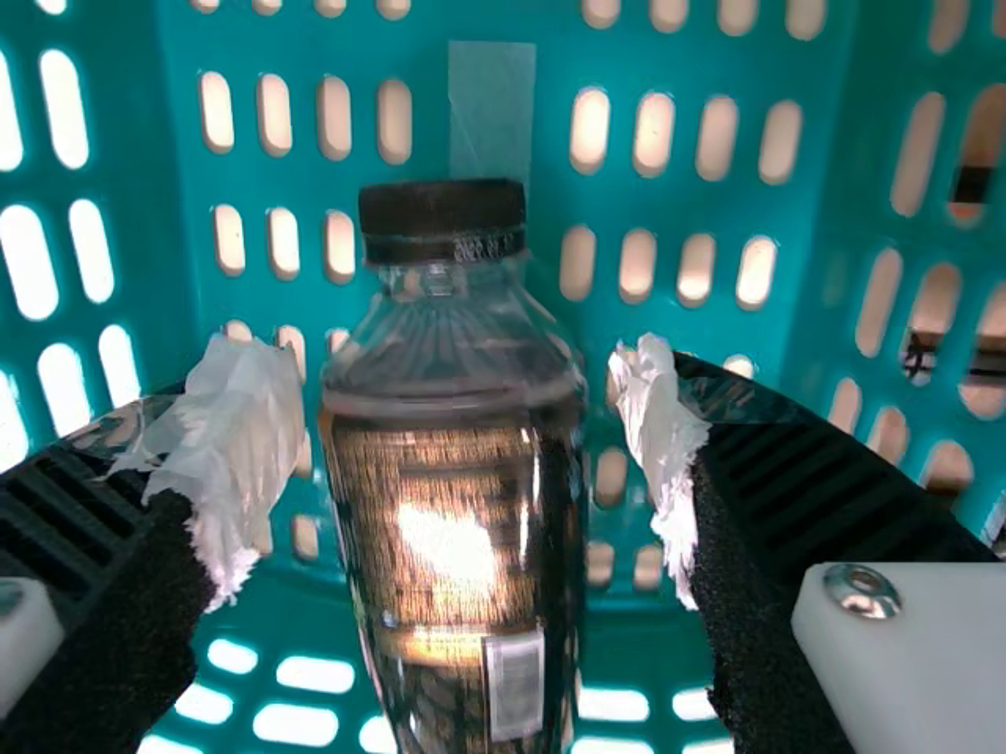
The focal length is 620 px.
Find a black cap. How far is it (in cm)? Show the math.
Pixel: (420, 220)
Opposite edges: (361, 225), (524, 218)
Size in pixels = √((524 − 361)² + (225 − 218)²) = 163 px
Physical size ≈ 3.7 cm
Depth = focal length × physical size / size in pixels = 620 × 3.7 / 163 = 14.1 cm
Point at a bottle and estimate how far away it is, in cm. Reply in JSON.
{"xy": [451, 393], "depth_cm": 12.7}
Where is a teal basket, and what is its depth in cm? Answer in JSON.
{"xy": [728, 204], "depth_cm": 18.0}
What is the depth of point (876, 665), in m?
0.06
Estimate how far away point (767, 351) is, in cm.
19.6
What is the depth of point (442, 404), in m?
0.13
